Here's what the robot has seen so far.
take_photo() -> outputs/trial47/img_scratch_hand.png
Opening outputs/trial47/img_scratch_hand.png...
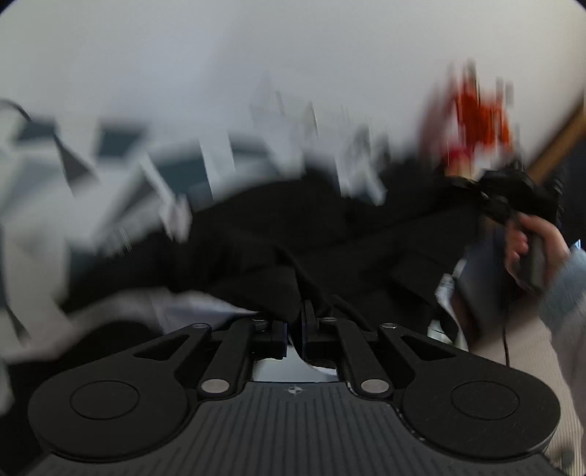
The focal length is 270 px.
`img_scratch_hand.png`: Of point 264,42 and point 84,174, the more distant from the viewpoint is point 264,42.
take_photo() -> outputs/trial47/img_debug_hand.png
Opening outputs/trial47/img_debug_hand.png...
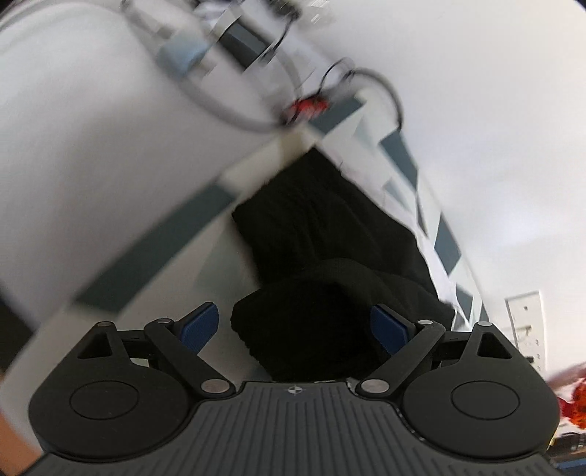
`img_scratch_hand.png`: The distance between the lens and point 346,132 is 61.9 cm.
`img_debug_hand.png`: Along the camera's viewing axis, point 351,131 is 36.1 cm out.
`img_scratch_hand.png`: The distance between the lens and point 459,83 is 55.3 cm.
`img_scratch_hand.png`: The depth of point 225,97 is 46.5 cm.
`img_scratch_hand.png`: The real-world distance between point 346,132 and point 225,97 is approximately 30.2 cm.
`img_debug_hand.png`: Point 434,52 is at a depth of 32.4 cm.
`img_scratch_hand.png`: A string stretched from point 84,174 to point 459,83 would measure 87.4 cm.
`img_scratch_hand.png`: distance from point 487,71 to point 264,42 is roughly 64.8 cm
